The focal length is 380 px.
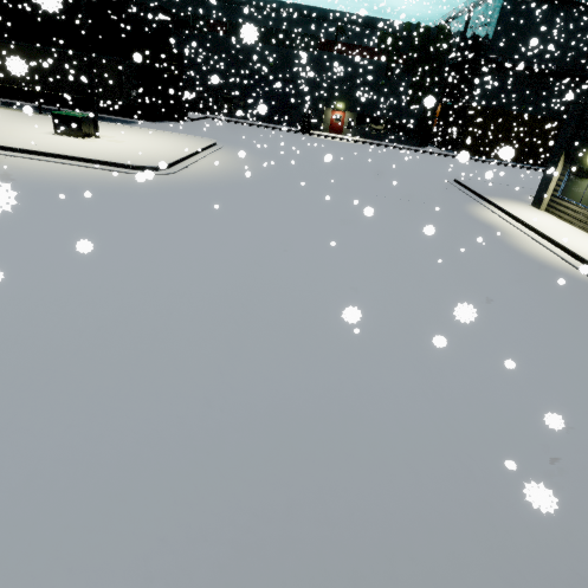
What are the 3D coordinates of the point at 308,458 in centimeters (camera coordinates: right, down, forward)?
(18, 190, 447)

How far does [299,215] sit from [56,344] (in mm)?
8774

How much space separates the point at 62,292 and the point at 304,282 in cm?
462

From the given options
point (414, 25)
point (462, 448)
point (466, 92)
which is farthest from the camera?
point (466, 92)

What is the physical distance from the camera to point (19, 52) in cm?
2510

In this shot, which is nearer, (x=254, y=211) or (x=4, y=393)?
(x=4, y=393)

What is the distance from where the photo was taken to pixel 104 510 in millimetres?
3757

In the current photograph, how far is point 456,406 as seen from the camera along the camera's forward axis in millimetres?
5496

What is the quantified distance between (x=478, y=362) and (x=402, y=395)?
75.3 inches

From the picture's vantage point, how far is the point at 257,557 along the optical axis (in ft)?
11.5

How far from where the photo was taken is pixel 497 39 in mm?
34826

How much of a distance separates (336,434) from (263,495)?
3.93ft

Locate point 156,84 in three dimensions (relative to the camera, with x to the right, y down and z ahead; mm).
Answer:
(-10532, -16261, 29419)

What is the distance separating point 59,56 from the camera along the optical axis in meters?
25.0

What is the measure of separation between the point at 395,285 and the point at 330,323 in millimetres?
2629

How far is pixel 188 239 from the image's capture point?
9.86 m

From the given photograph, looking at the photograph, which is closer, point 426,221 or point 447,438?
point 447,438

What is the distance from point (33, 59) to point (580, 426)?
3374 cm

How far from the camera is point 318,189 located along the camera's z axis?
55.2ft

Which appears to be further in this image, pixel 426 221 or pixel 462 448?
pixel 426 221

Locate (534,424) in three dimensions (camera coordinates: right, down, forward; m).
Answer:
(3.49, 1.88, 5.35)

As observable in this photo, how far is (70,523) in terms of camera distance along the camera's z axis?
3630 millimetres

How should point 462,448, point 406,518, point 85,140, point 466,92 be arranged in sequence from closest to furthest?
point 406,518 → point 462,448 → point 85,140 → point 466,92
